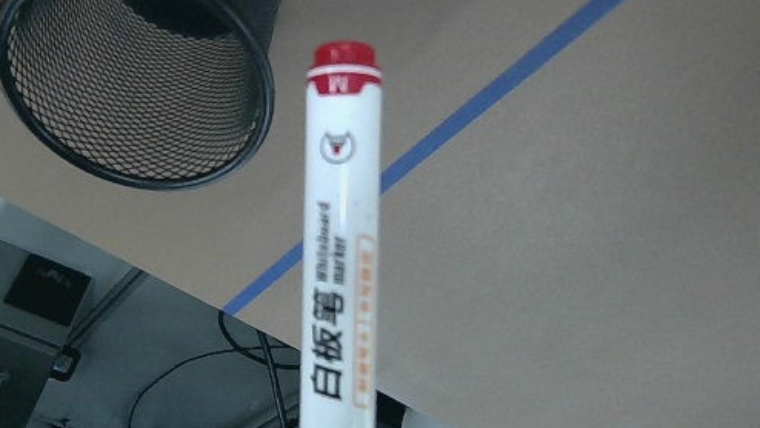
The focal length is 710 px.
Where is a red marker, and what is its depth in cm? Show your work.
Location: (343, 77)
Edge pixels: (303, 322), (374, 324)
Apparent size = sqrt((374 - 303)^2 + (324 - 322)^2) = 71 px
Actual size: about 1.2 cm
Distance from the camera = focal length * actual size / apparent size = 710 * 1.2 / 71 = 12.0 cm
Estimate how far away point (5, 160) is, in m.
0.40
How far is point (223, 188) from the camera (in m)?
0.40
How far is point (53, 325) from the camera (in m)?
1.53
